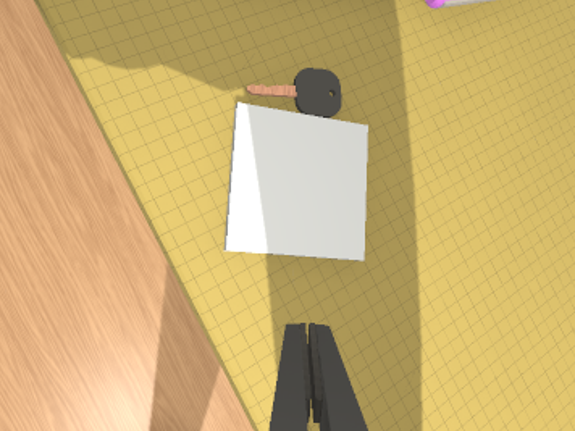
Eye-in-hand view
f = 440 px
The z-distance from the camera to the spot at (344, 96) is 0.255m.
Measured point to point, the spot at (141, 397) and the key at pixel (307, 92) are 0.812m apart.
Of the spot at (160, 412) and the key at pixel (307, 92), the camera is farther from the spot at (160, 412).
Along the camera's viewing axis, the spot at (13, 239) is 0.810m out.
